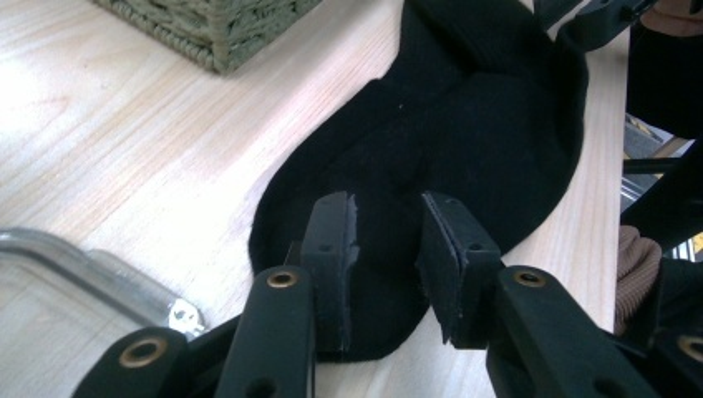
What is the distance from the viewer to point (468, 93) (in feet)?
0.625

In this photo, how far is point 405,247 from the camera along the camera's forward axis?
11.6cm

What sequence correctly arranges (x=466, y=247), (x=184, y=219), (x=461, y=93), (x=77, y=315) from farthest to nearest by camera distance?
(x=461, y=93) > (x=184, y=219) > (x=77, y=315) > (x=466, y=247)

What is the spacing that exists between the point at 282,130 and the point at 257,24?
51mm

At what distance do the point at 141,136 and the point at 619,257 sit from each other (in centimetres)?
30.3

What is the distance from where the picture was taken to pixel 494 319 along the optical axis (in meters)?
0.069

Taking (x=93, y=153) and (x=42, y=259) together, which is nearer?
(x=42, y=259)

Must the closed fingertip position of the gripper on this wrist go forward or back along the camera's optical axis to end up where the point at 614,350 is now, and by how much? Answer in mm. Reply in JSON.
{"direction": "back", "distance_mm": 63}

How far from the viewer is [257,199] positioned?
0.441 ft

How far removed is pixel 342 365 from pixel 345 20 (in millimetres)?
181

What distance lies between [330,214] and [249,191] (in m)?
0.060

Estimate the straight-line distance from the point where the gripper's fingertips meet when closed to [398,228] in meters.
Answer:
0.013

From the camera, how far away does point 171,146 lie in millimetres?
139

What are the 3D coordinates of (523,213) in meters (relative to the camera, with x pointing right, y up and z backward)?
(0.080, -0.007, -0.165)

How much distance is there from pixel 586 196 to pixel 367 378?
0.152 m

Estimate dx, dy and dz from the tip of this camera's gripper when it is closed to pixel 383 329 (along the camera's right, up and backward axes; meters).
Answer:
(-0.001, -0.031, 0.010)

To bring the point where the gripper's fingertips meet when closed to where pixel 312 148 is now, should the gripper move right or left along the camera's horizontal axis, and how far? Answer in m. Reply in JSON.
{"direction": "left", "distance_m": 0.026}

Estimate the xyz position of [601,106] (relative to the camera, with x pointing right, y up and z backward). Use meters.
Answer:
(0.164, 0.060, -0.233)

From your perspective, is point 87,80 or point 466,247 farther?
point 87,80

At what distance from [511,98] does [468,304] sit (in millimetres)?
160

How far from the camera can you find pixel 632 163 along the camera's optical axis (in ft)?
3.732

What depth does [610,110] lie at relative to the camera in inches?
9.26

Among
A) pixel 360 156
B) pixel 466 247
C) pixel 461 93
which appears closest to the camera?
pixel 466 247

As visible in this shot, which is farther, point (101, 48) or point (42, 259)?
point (101, 48)

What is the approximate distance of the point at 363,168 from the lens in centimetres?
14.2

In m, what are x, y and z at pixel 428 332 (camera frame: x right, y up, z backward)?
(0.028, -0.048, -0.127)

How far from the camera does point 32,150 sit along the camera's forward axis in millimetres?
124
